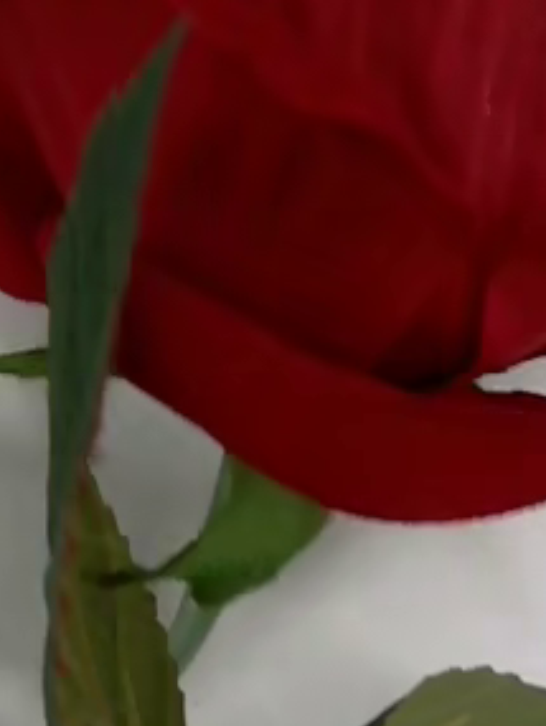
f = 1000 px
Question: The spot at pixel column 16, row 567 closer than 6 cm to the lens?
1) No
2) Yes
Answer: 1

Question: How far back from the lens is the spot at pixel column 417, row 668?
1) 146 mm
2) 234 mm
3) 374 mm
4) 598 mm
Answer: 1

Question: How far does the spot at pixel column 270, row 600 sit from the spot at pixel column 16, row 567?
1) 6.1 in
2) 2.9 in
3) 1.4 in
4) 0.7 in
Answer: 3

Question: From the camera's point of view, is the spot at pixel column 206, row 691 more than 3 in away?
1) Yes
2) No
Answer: 1

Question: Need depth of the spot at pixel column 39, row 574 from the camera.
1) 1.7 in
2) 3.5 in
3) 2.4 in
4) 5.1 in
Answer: 4

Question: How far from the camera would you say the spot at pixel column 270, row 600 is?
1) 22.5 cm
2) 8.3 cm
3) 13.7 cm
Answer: 3

